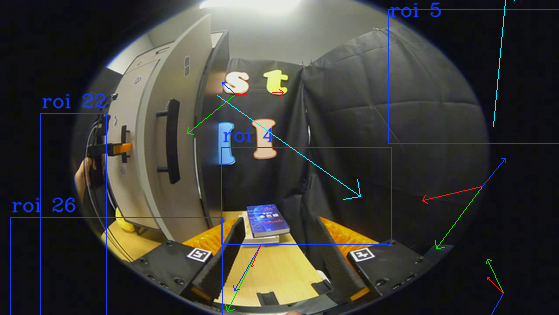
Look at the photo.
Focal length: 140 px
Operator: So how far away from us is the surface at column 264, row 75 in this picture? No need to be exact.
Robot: The camera is 0.92 m from the surface at column 264, row 75.
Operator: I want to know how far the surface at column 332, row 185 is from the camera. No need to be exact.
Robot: The surface at column 332, row 185 sits about 0.80 m away.
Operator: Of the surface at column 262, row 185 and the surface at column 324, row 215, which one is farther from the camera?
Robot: I'd go with the surface at column 262, row 185.
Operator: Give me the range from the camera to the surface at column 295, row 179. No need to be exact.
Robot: 1.03 m from the camera.
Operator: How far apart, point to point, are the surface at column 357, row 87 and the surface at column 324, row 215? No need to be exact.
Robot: Roughly 0.89 m in a straight line.
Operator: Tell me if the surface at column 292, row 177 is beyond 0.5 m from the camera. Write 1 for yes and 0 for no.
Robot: 1
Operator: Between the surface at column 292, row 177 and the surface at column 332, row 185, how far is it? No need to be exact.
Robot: Just about 0.32 m.
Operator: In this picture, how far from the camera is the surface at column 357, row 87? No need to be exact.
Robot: Maybe 0.53 m.
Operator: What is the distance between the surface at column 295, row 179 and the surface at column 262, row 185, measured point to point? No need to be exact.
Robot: approx 0.25 m
